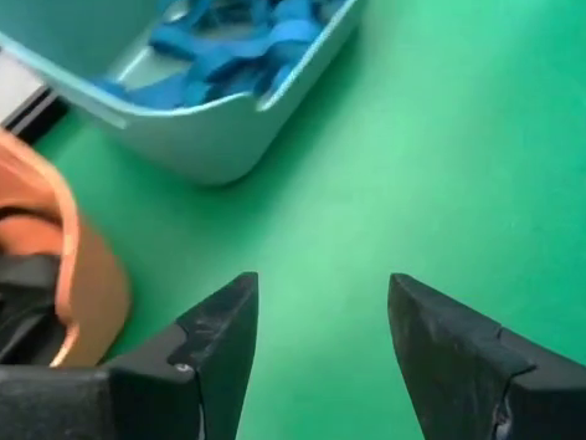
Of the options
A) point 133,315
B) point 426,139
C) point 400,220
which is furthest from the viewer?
point 426,139

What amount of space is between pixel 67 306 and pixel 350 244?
0.184m

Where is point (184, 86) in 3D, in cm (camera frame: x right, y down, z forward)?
(-8.6, -10.5, 31.4)

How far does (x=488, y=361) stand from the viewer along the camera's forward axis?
0.204 ft

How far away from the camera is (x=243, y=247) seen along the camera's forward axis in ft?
0.936

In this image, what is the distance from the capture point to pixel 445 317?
7.7 centimetres

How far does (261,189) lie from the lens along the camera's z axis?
302 millimetres

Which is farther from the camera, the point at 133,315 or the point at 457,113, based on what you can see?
the point at 457,113

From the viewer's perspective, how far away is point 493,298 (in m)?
0.276

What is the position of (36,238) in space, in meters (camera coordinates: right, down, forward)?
(-0.182, 0.013, 0.276)

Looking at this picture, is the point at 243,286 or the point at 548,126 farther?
the point at 548,126

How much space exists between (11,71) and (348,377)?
1.209 ft

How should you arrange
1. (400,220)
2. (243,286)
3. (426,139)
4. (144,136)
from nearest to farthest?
1. (243,286)
2. (144,136)
3. (400,220)
4. (426,139)

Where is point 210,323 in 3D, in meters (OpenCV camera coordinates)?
(-0.015, 0.019, 0.073)

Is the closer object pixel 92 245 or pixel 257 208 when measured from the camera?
pixel 92 245

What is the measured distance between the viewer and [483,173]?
0.311 metres

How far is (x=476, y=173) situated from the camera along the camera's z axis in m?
0.311

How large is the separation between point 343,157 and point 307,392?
0.561 ft

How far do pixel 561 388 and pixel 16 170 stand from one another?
270 mm

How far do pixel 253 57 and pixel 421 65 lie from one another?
0.488 feet

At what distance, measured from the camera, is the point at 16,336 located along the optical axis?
207 mm

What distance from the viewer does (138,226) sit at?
11.37 inches

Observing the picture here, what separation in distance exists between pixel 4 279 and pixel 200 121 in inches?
5.78
